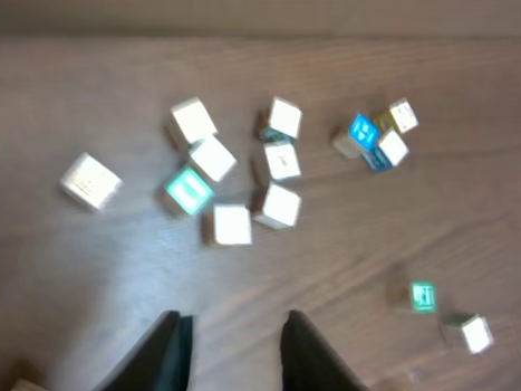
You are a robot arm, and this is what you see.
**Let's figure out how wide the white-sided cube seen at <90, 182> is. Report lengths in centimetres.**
3.5 centimetres

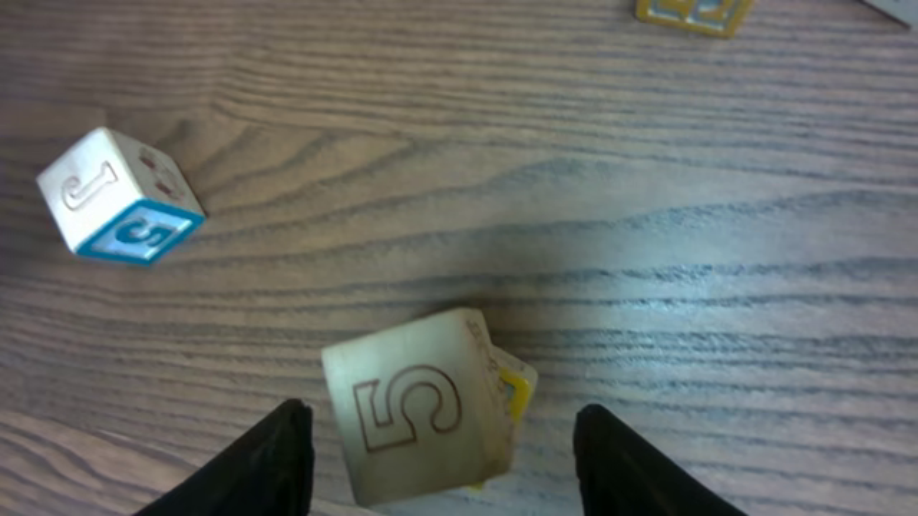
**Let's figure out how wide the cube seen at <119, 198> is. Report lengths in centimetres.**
4.3 centimetres

